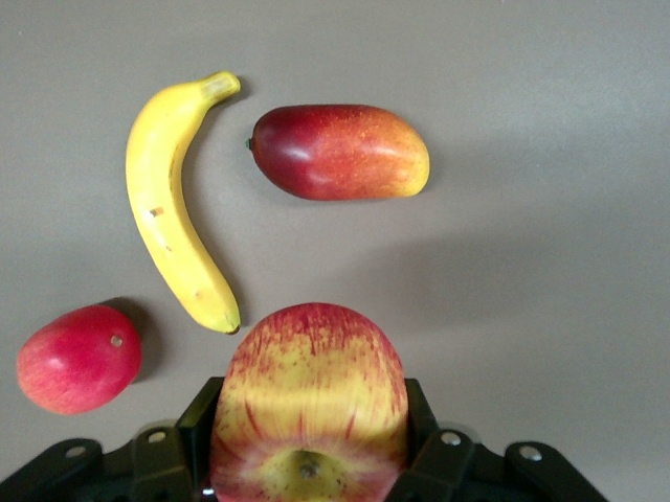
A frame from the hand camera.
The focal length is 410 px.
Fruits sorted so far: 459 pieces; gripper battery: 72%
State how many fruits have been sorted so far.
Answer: 459 pieces
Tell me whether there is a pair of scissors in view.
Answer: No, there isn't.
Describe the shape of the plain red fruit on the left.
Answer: It is a rounded oval.
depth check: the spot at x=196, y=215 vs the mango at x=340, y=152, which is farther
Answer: It's the spot at x=196, y=215.
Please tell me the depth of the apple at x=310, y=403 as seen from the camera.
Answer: Around 11.3 cm.
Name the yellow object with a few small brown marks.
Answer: It is a banana.
